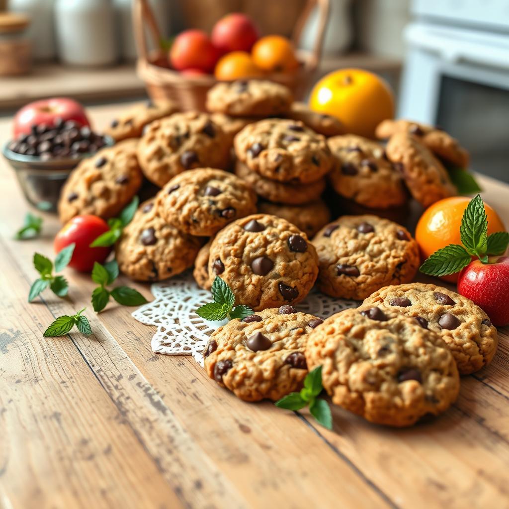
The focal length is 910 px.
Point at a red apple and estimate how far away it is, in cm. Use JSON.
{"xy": [47, 113], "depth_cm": 91.8}
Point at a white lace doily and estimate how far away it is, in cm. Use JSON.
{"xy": [199, 329], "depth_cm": 60.0}
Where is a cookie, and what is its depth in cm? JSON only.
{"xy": [383, 366], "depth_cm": 51.1}
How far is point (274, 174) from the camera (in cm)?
64.6
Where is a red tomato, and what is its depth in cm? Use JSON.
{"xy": [83, 241], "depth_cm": 66.6}
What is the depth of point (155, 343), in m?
0.583
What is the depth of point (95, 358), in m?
0.572
